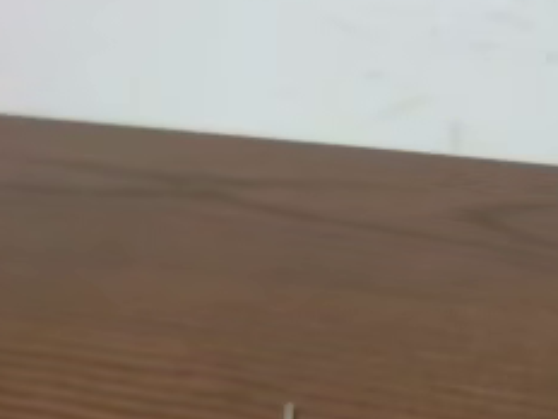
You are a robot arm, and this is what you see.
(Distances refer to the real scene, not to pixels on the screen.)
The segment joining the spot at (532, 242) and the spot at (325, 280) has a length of 0.140 m.
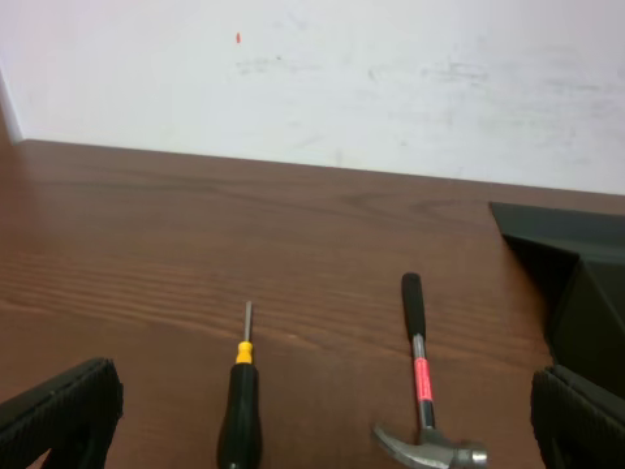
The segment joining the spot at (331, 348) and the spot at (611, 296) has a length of 0.216 m.
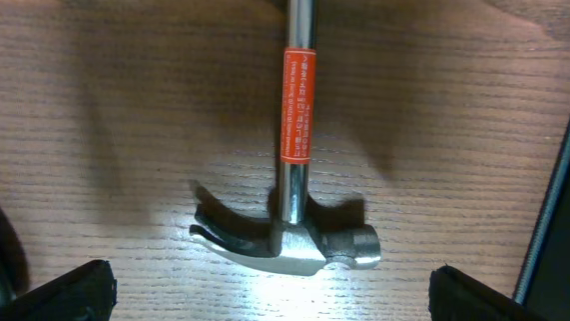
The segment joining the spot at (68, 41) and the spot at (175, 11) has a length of 0.037 m.
